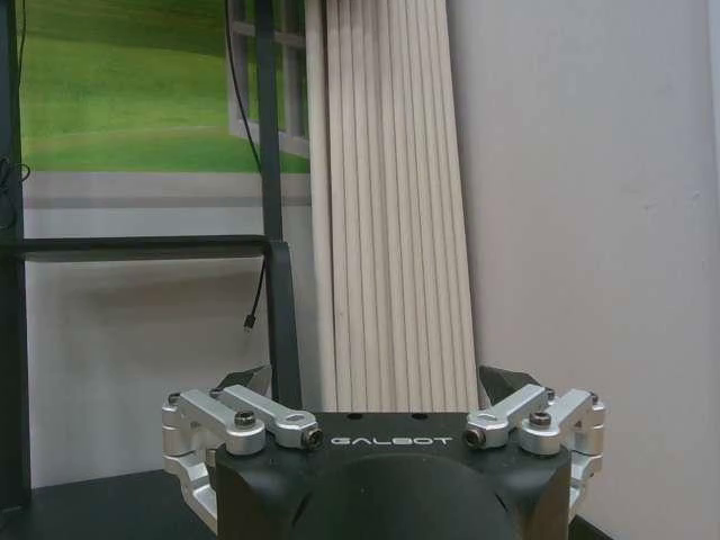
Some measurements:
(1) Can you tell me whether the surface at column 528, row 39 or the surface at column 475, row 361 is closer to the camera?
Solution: The surface at column 528, row 39
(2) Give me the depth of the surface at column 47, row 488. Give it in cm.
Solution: About 92.5 cm
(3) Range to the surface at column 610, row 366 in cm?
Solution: About 70.5 cm
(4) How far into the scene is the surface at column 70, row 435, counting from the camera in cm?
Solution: About 97.6 cm
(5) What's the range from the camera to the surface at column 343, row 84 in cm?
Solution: About 99.9 cm
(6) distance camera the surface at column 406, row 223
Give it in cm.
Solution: About 102.1 cm
